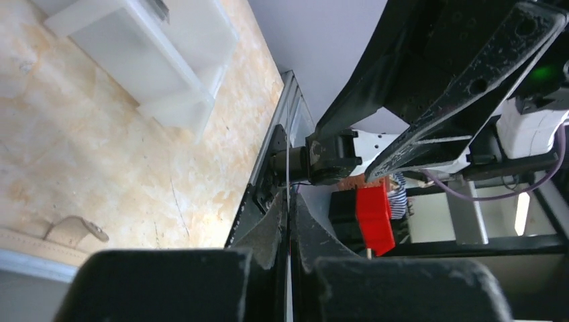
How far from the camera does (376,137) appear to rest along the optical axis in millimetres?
474

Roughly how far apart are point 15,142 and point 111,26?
0.338 ft

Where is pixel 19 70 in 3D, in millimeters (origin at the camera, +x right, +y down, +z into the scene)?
(-185, -62, 196)

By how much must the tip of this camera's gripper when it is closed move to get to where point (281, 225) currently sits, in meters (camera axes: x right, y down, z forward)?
(-0.003, 0.003, -0.051)

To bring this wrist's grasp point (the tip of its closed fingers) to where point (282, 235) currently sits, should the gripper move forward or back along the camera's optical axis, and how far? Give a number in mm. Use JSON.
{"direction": "back", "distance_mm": 59}

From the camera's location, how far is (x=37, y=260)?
18.4cm

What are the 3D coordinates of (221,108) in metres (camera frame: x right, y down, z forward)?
(-0.098, -0.077, 0.422)

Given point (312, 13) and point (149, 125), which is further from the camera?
point (312, 13)

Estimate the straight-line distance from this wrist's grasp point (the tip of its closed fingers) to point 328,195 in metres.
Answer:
0.720

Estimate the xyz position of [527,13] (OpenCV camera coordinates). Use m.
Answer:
(0.119, -0.073, 0.143)

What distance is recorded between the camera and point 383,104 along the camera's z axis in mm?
239

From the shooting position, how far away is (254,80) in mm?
537

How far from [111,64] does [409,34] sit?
239 mm

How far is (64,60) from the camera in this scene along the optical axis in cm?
22.5

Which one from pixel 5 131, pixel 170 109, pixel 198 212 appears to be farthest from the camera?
pixel 198 212

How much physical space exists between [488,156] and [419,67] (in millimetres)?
342

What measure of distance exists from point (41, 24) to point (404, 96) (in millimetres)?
280

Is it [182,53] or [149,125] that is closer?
[149,125]

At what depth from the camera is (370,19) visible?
62.1 centimetres

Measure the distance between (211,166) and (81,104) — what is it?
16.7 cm

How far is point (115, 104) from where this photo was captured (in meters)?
0.261

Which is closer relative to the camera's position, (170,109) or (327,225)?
(170,109)

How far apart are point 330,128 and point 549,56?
0.208 metres

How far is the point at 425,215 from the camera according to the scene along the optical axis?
16.032 ft

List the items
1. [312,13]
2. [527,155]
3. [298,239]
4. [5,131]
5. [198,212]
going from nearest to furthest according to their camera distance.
[298,239] < [5,131] < [198,212] < [527,155] < [312,13]

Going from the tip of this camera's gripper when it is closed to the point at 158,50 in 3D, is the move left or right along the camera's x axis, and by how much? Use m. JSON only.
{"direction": "left", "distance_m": 0.102}

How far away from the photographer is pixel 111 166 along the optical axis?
24.7cm
